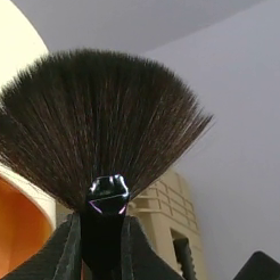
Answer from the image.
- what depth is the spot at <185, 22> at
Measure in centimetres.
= 84.9
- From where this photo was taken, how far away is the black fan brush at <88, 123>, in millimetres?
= 135
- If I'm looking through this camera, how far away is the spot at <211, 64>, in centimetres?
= 87.2
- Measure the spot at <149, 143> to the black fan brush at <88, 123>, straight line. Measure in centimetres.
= 2.1
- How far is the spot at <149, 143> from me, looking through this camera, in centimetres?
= 14.1
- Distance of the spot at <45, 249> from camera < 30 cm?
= Yes.
